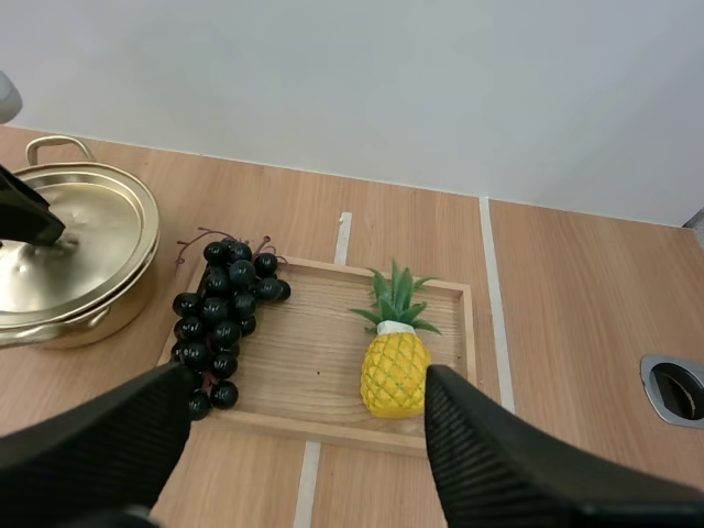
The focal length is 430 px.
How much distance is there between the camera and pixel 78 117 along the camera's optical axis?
1.610 feet

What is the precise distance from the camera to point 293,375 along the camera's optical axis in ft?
1.187

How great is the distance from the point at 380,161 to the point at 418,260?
130 millimetres

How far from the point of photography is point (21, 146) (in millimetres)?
495

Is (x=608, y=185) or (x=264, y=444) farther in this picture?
(x=608, y=185)

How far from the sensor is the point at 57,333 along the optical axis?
28.7 centimetres

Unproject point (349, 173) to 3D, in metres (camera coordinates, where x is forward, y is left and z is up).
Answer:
(0.520, 0.007, 0.116)

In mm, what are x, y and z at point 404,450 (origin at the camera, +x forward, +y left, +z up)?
(333, -39, -143)

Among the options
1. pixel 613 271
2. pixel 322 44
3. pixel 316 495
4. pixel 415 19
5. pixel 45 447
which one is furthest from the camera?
pixel 613 271

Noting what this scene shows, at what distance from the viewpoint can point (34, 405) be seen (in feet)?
1.097

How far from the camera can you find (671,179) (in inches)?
18.92

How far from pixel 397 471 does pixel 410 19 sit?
0.378 metres

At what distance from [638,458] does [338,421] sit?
0.260 meters

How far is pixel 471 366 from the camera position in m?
0.367

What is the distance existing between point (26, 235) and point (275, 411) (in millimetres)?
230

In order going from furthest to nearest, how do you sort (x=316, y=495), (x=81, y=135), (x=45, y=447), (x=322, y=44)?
(x=81, y=135) > (x=322, y=44) > (x=316, y=495) > (x=45, y=447)

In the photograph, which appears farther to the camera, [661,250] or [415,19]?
[661,250]

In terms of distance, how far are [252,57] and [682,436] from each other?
1.738 feet

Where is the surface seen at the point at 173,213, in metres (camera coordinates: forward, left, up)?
(0.462, 0.197, 0.059)

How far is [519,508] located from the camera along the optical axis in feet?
0.207

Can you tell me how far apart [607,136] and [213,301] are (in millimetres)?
424

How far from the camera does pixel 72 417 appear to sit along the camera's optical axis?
7.9cm
